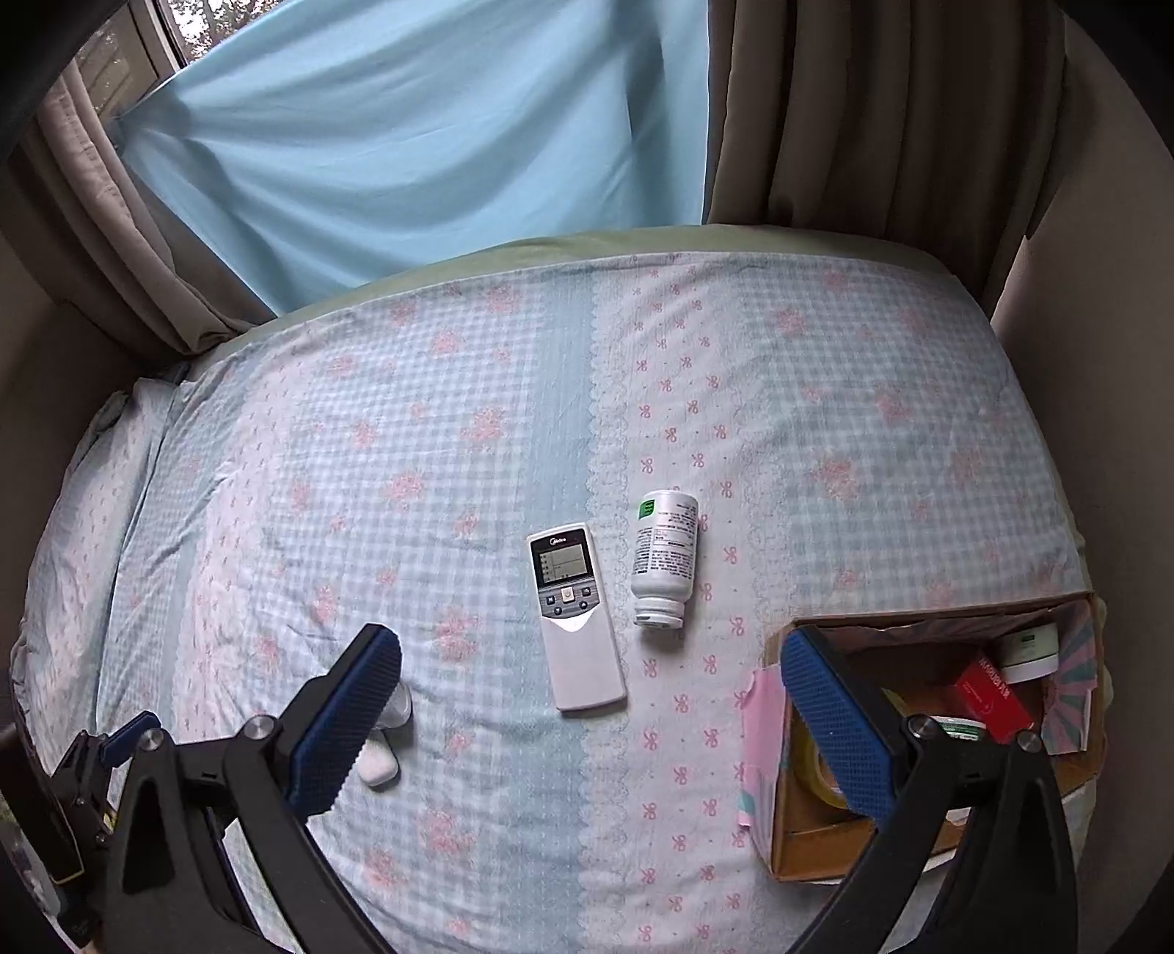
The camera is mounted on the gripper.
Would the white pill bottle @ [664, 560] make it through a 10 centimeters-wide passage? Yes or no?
Yes

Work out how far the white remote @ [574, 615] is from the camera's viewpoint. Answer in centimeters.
35.9

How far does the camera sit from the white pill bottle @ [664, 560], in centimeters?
33.7

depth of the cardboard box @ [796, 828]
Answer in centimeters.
25.4

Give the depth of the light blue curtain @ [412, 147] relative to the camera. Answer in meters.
0.608

